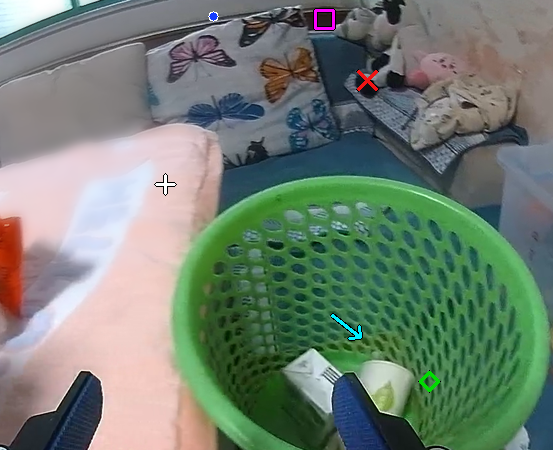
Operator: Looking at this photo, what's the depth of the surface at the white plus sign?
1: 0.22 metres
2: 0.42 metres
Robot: 2
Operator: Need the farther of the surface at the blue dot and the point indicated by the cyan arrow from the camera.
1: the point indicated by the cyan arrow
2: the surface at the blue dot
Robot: 2
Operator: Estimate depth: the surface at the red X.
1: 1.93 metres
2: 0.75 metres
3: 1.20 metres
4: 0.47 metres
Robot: 3
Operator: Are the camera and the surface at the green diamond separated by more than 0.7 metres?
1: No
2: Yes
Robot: 1
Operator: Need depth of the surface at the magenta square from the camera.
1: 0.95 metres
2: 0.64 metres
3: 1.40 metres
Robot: 3
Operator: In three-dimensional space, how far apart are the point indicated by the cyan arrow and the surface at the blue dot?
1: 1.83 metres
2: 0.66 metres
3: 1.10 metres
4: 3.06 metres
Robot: 1
